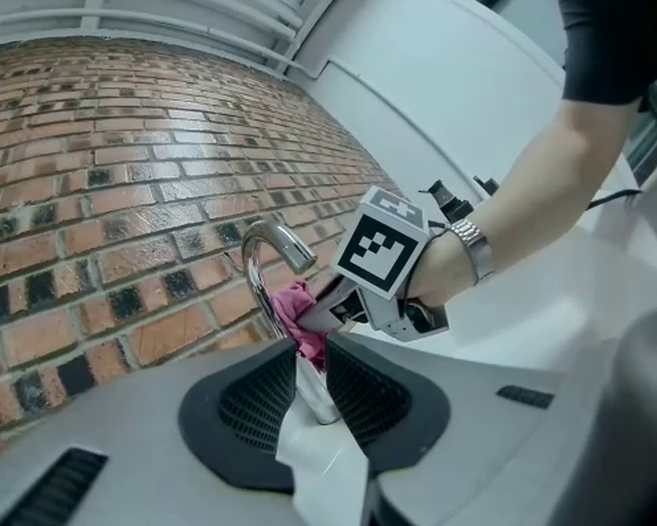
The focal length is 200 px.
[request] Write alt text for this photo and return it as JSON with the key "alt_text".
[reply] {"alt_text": "A person's hand holds a device with black-and-white square markers and a pink cloth against a chrome faucet beside a brick wall, with black gripper fingers in the foreground."}
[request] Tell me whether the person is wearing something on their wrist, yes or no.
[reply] Yes, a metal-banded watch.
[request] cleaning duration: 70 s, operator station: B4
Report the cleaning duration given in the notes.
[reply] The cleaning duration is 70 s.
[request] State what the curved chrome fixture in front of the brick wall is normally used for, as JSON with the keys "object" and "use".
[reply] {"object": "faucet", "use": "dispensing water"}
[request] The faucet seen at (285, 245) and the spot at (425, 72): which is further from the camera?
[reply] the spot at (425, 72)
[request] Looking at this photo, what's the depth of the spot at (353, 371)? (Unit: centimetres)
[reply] about 8.7 cm
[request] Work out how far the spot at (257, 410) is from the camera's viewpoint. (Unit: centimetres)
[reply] about 7.6 cm
